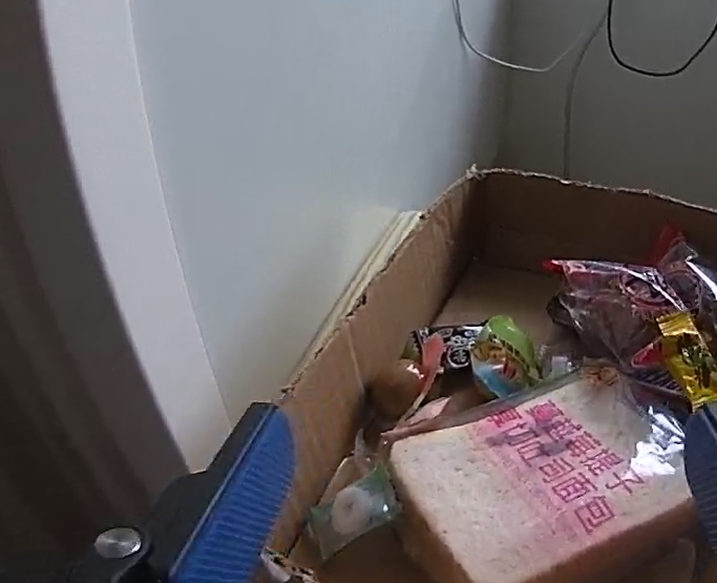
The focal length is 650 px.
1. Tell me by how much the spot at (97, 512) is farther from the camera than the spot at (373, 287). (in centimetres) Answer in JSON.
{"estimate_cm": 6.3}
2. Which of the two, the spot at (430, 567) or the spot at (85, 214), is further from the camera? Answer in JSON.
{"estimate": "spot at (430, 567)"}
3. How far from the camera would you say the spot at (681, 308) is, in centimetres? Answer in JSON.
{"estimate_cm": 25.5}
